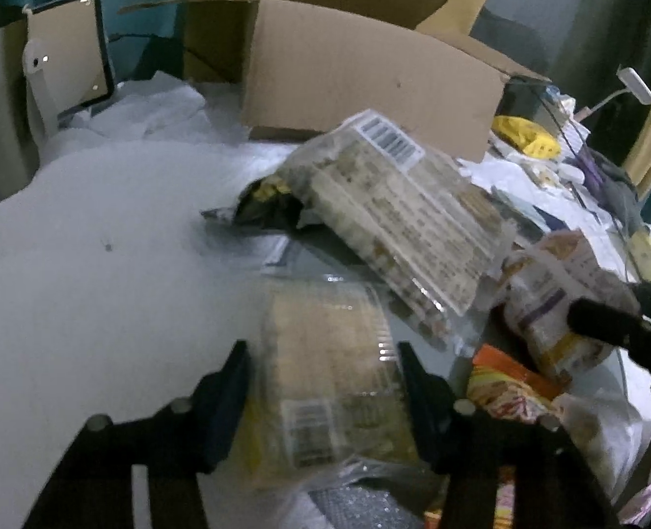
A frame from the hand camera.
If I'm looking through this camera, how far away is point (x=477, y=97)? 9.4 inches.
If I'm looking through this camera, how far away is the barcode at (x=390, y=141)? 6.2 inches.
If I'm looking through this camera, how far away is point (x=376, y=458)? 3.2 inches.
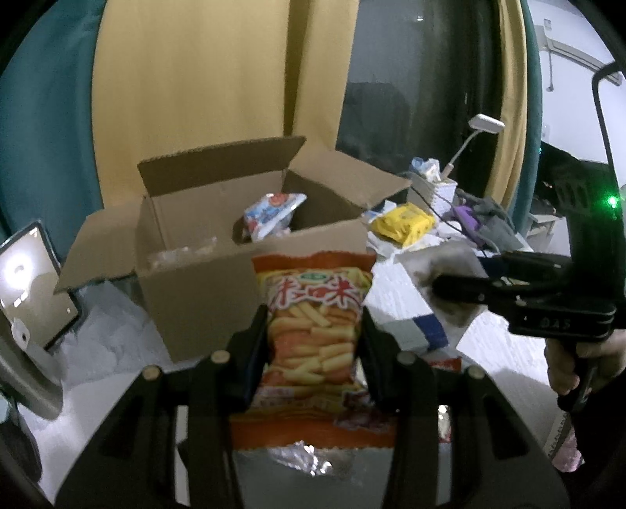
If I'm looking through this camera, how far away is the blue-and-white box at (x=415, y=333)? 10.2 inches.
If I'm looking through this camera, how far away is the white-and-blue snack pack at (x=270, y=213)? 14.9 inches.
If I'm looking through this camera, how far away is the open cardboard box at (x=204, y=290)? 7.8 inches.
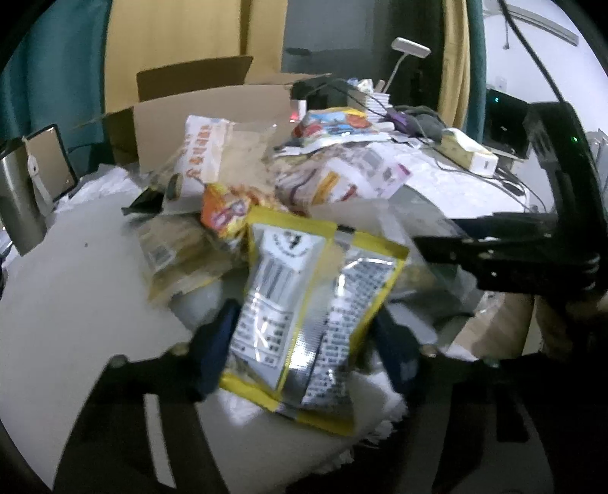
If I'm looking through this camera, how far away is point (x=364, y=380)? 4.2 inches.
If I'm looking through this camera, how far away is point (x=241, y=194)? 5.0 inches.
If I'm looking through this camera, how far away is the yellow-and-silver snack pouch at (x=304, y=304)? 3.9 inches.
